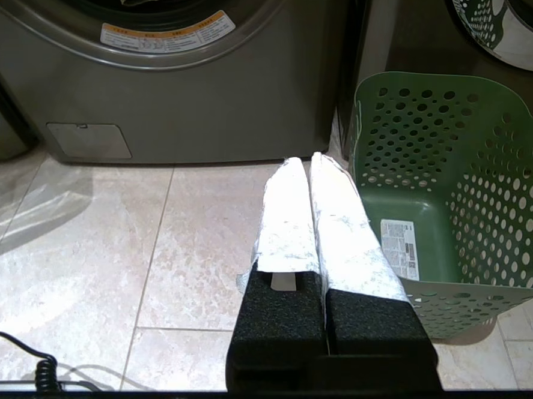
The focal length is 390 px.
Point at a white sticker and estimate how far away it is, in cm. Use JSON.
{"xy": [154, 42], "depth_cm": 69.4}
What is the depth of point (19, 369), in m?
0.661
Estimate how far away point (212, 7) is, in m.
0.656
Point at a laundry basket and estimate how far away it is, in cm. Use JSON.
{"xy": [445, 131], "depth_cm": 73.2}
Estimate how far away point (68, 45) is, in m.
0.677
